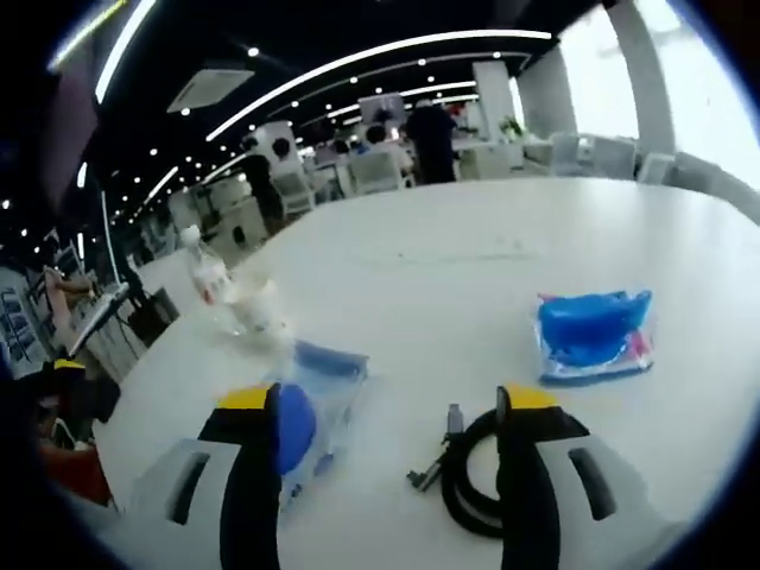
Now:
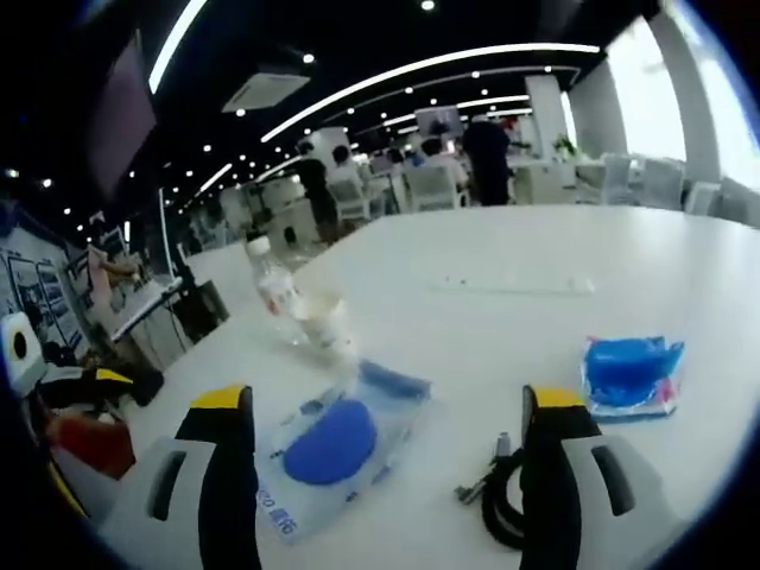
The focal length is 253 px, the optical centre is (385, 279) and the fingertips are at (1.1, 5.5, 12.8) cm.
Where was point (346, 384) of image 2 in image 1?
[282, 367]
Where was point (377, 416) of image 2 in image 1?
[314, 398]
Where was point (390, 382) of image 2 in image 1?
[325, 361]
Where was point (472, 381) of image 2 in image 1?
[413, 352]
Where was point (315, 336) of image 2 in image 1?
[247, 321]
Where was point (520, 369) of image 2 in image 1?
[466, 336]
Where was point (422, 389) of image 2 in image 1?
[358, 365]
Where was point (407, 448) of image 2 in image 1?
[350, 430]
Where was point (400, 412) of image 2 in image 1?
[338, 392]
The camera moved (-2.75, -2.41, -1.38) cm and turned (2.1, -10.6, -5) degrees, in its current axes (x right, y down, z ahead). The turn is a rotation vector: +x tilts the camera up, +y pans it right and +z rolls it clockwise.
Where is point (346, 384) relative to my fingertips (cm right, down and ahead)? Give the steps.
Match in image 1: (282, 367)
Lens distortion: too large to triangulate
Depth by eye ≈ 27.7 cm
Right of the camera ≈ -4.7 cm
Down from the camera ≈ 12.3 cm
Offset = (right, down, depth) - fingertips = (-4.7, 12.3, 27.7) - (1.1, 5.5, 12.8) = (-5.8, 6.8, 14.9) cm
Would the fingertips close on that exact spot? no
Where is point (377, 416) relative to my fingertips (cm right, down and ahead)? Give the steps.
Match in image 1: (314, 398)
Lens distortion: too large to triangulate
Depth by eye ≈ 22.6 cm
Right of the camera ≈ -0.9 cm
Down from the camera ≈ 13.6 cm
Offset = (right, down, depth) - fingertips = (-0.9, 13.6, 22.6) - (1.1, 5.5, 12.8) = (-2.0, 8.1, 9.8) cm
Would the fingertips close on that exact spot? no
